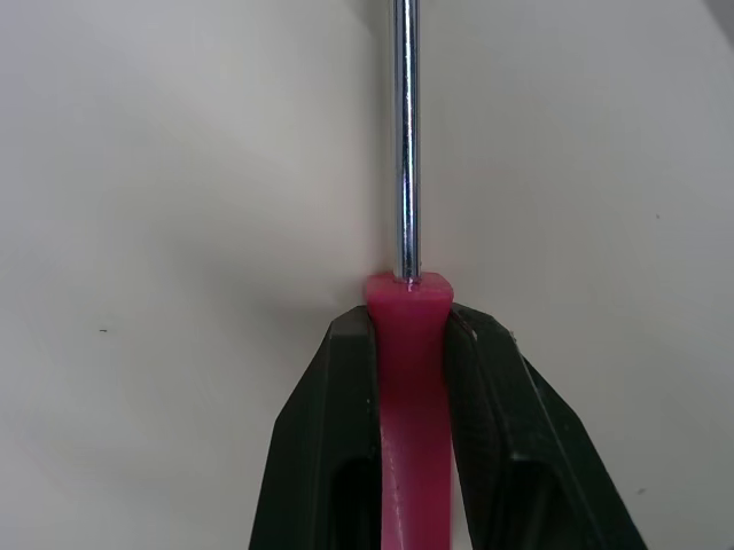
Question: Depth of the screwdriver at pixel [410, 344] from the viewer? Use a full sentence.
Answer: Measured from the camera, the screwdriver at pixel [410, 344] is 8.9cm away.

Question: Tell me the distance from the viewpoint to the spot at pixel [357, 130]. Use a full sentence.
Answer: From the lens, the spot at pixel [357, 130] is about 9.1cm away.

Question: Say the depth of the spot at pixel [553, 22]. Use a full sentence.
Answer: Along the camera's viewing axis, the spot at pixel [553, 22] is 8.9cm out.

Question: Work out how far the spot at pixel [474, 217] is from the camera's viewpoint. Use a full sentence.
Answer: The z-distance from the camera to the spot at pixel [474, 217] is 9.7cm.

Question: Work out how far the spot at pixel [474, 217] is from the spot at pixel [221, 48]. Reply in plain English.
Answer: Straight-line distance, the spot at pixel [474, 217] to the spot at pixel [221, 48]: 6.1cm.

